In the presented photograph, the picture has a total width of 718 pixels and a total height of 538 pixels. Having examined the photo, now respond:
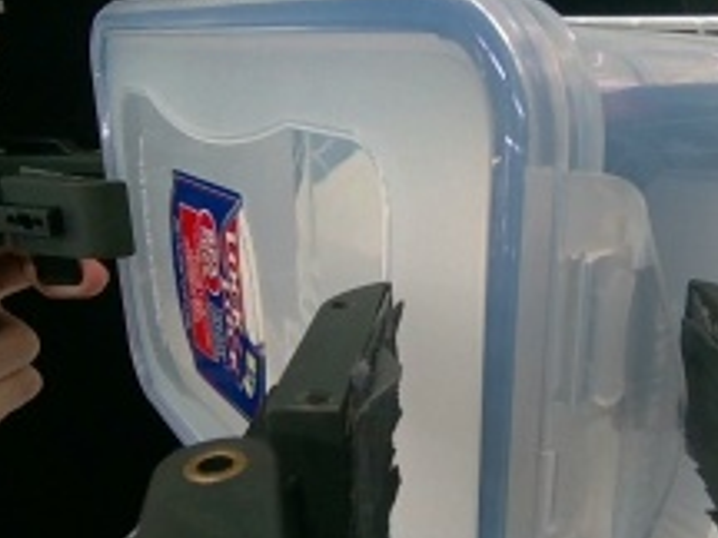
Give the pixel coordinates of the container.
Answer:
(440,200)

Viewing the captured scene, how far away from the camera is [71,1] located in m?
1.15

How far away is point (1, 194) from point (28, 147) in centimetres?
7.5

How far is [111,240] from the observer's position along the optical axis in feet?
0.82

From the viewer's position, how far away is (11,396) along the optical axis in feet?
1.06

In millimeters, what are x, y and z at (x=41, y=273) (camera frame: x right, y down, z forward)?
(-123, 2, 309)

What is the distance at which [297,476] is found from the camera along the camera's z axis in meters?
0.07

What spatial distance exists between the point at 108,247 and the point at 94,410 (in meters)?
1.17

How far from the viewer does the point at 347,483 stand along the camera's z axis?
7.3 cm

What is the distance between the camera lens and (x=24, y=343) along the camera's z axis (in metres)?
0.32

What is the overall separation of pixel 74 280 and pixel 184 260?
87mm

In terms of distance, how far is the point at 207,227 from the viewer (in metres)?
0.22

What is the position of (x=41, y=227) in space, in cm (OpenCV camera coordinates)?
(-9.7, -1.3, 24.6)

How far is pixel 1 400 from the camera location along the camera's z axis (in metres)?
0.32
